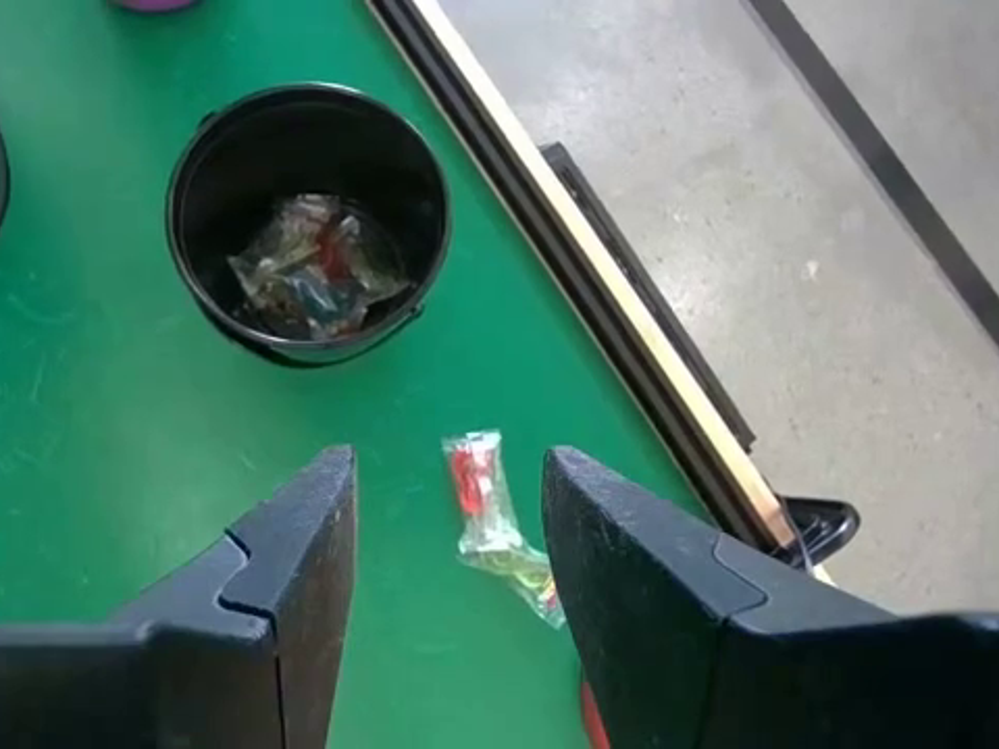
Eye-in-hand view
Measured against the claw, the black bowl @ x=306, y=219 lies left.
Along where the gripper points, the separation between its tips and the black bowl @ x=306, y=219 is 0.35 m.
